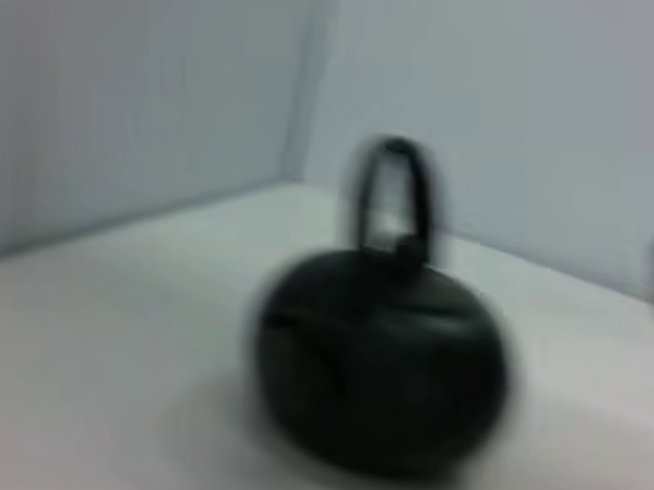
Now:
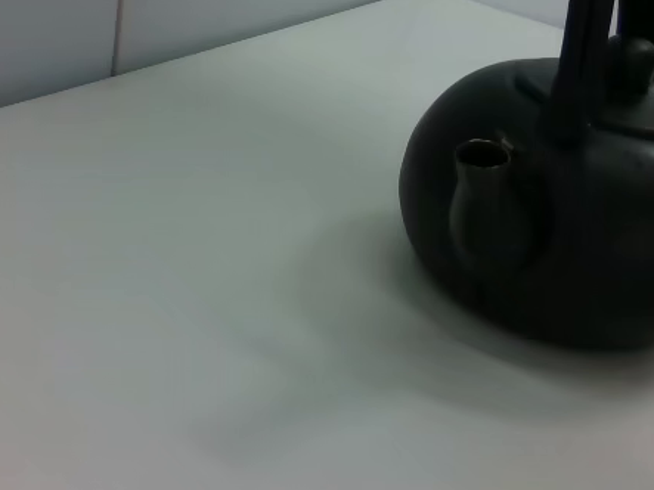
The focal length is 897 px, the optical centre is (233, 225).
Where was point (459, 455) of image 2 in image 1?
out of view
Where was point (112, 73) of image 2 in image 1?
[13, 251]
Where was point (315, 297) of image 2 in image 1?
[175, 440]
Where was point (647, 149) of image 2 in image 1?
[415, 319]
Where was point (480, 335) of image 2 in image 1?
[307, 468]
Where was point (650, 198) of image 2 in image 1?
[419, 355]
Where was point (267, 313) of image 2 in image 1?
[135, 454]
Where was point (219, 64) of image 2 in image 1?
[106, 244]
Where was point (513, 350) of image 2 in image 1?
[332, 480]
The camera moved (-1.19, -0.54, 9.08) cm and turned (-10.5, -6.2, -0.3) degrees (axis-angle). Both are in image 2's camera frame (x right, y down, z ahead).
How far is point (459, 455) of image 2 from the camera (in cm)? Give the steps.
Match in image 1: out of view, so can't triangulate
Depth by eye ≈ 28.0 cm
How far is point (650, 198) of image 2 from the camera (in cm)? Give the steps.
Match in image 1: (419, 355)
Lens distortion: small
Corrected for the turn = (419, 355) rotated by (10.5, 6.2, 0.3) degrees = (521, 192)
Disparity in x = 521 − 650 = -129 px
Pixels from centre = 521 − 233 = 288 px
Depth = (focal length × move right − pixels from centre × move ahead) ÷ disparity = (897 × (-1.19) − 288 × 9.08) ÷ (-129) = (-1067.43 − 2615.04) ÷ (-129) = -3682.47 ÷ (-129) = 28.5 cm
